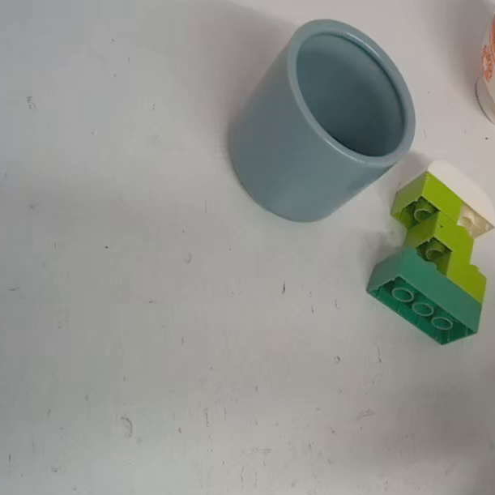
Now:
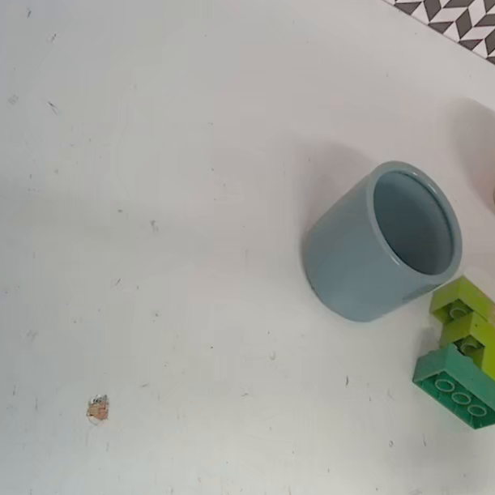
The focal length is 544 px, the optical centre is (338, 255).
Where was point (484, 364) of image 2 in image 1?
[450, 270]
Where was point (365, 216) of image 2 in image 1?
[288, 86]
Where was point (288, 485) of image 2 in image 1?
[204, 404]
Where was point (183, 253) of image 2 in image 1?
[73, 137]
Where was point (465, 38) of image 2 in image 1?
out of view
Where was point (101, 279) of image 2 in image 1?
out of view
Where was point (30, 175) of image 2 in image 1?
out of view
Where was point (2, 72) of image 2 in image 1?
out of view
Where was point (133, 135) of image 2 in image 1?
out of view
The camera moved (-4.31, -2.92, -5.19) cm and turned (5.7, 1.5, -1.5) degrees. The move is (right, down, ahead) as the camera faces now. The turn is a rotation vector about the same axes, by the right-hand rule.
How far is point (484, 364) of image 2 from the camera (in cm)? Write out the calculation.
Same point in image 1: (450, 270)
Lens distortion: small, but non-square pixels can throw off triangulation
Estimated depth ≈ 37.9 cm
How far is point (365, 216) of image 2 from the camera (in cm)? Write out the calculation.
Same point in image 1: (288, 86)
Lens distortion: small, but non-square pixels can throw off triangulation
Estimated depth ≈ 30.6 cm
